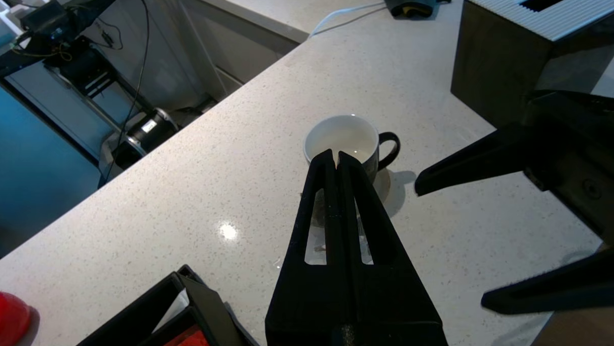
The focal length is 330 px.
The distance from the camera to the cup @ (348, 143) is 16in.
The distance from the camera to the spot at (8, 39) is 42in.
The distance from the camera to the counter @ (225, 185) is 20in.
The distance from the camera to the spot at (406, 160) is 19in.
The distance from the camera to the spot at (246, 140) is 22in.
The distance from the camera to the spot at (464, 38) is 18in.
